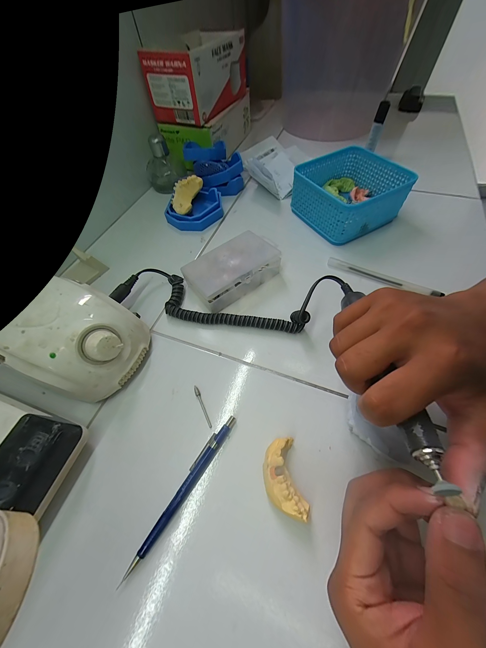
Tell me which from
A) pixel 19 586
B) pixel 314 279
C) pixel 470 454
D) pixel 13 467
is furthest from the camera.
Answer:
pixel 314 279

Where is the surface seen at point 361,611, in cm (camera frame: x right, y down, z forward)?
(5.9, 14.3, 11.3)

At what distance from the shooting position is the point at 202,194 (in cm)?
39.7

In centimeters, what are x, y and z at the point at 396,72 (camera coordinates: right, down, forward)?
(34.3, -56.3, 51.0)

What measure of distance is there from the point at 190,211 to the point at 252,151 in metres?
0.20

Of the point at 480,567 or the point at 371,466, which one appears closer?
the point at 480,567

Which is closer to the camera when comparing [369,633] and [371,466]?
[369,633]

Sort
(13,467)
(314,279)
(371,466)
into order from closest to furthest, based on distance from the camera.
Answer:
1. (13,467)
2. (371,466)
3. (314,279)

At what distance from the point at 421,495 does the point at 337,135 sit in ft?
2.51

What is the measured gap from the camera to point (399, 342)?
13.7cm

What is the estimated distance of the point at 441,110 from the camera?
2.081 ft

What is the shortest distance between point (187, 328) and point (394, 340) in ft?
0.72

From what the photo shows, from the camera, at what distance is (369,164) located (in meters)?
0.36

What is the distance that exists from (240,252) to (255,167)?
19.4cm

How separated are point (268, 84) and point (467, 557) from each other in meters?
0.96

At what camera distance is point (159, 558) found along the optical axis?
7.02 inches

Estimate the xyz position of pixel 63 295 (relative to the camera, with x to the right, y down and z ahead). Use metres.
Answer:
(-0.175, -0.028, 0.223)

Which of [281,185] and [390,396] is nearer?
[390,396]

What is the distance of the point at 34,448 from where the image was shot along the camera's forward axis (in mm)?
172

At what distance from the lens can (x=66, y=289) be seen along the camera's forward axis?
0.746ft

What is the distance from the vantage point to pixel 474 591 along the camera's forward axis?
0.09 metres

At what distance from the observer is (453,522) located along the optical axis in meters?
0.10

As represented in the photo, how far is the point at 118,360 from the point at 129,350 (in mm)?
15
